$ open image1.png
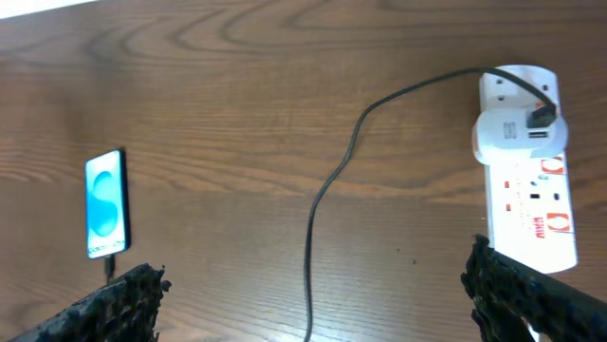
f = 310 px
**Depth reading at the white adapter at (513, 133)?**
27.6 centimeters.

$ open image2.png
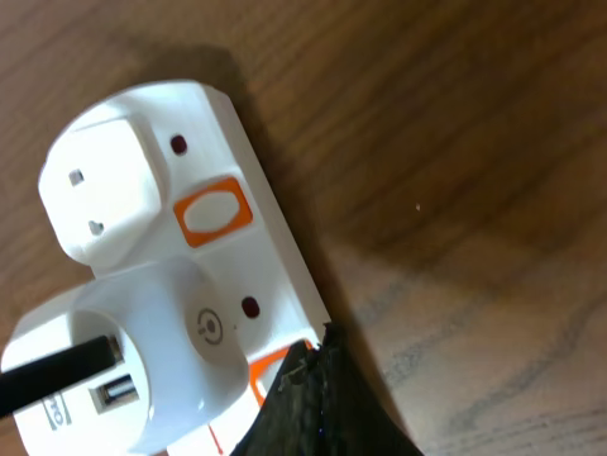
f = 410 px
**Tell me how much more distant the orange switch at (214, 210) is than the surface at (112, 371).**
2.8 centimeters.

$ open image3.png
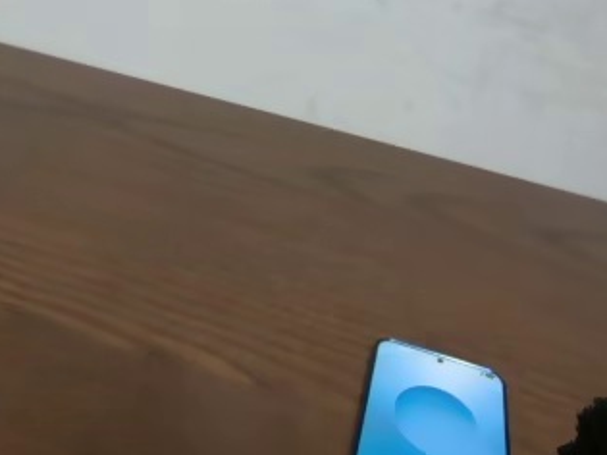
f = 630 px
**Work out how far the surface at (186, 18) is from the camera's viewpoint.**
58.9 centimeters.

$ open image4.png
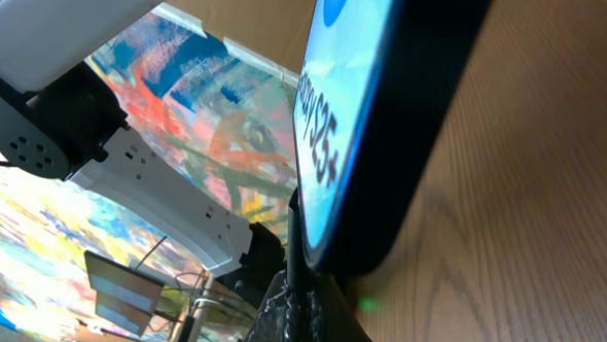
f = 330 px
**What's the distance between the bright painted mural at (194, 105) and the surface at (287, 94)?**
29.7 centimeters.

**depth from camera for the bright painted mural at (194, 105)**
100.4 centimeters.

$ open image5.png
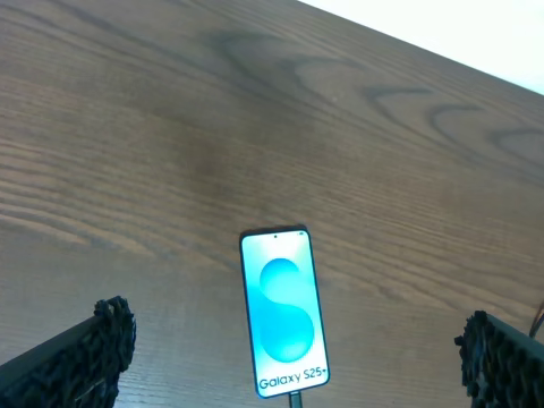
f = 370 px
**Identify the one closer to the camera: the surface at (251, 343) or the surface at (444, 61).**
The surface at (251, 343).

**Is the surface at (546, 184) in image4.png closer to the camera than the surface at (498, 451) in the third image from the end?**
Yes.

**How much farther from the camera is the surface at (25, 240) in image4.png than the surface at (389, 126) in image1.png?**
154.3 centimeters.

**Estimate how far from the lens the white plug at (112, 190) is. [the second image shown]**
12.9 centimeters.

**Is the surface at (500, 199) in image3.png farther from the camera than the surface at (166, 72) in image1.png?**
Yes.

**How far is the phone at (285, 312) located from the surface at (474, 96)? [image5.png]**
40.8 centimeters.

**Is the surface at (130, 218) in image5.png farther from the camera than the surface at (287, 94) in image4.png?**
No.

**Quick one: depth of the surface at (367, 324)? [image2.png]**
13.5 centimeters.

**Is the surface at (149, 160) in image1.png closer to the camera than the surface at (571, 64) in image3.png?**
Yes.

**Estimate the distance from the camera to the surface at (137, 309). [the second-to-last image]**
188.7 centimeters.

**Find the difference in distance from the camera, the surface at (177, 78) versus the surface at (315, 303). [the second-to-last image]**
87.3 centimeters.

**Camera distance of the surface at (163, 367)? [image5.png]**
34.1 centimeters.

